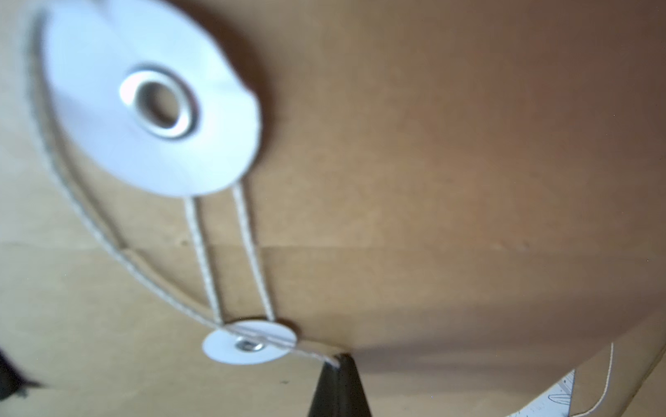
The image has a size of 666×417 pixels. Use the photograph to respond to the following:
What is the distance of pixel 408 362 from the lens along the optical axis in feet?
0.309

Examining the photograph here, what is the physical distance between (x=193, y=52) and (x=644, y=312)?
0.129 meters

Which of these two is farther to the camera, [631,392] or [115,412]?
[631,392]

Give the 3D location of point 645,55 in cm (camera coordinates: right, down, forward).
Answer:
(4.7, -2.1, 4.2)

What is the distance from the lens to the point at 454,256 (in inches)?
2.45

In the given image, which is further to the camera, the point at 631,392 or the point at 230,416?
the point at 631,392

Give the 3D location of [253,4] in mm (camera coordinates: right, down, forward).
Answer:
(-10, -25, 37)

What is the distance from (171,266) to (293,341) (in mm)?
39

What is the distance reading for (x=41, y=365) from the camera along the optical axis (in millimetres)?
83

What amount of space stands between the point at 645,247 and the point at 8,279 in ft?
0.470

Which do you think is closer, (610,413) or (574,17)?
(574,17)

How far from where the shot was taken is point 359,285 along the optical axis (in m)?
0.067

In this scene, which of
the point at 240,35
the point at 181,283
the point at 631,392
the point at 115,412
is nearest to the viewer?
the point at 240,35

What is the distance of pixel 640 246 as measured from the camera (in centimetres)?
6.2

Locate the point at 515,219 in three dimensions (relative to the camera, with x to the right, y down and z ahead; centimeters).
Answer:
(3.7, 0.2, 5.6)

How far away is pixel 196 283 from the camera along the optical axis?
6.6 centimetres

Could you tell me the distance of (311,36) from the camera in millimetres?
39

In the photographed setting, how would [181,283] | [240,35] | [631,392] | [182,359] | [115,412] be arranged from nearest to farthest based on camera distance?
[240,35] → [181,283] → [182,359] → [115,412] → [631,392]

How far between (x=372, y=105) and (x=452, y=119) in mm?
13

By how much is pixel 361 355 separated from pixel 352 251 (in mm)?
47

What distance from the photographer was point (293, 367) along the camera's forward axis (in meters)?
0.092

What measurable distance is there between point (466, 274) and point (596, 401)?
288 millimetres

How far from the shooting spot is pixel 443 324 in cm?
7.9
